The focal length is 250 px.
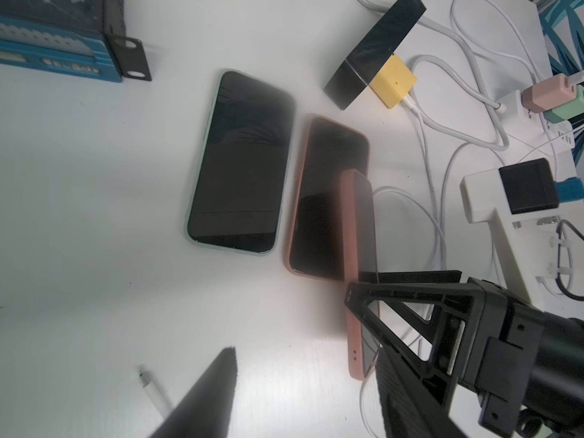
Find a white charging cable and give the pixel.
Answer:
(151,386)

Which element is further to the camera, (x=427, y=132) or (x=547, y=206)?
(x=427, y=132)

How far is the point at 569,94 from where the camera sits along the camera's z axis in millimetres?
311

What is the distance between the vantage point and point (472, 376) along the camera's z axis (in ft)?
0.393

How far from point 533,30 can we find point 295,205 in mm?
656

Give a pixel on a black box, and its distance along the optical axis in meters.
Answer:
(373, 49), 0.231 meters

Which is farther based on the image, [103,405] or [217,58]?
[217,58]

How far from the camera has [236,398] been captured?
19.0 cm

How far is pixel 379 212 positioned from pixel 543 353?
161 mm

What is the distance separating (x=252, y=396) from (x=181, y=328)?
0.074 metres

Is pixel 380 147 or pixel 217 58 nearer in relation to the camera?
pixel 217 58

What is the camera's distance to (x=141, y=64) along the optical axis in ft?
0.621

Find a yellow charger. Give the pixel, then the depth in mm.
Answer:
(393,81), 266 mm

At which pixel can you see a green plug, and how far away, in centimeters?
[570, 108], 33.8 centimeters

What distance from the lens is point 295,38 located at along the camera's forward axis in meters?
0.262

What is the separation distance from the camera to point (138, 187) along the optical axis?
0.191 m

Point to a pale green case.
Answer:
[242, 159]

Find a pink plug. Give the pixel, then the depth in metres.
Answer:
[547,91], 0.320 metres

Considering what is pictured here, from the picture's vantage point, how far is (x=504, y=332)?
12.2cm

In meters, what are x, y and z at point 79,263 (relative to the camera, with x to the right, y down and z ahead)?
(-0.141, 0.028, 0.172)

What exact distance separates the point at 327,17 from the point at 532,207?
278 mm

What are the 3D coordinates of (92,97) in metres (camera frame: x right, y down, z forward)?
(-0.148, -0.085, 0.190)

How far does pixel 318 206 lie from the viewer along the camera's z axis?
230 mm
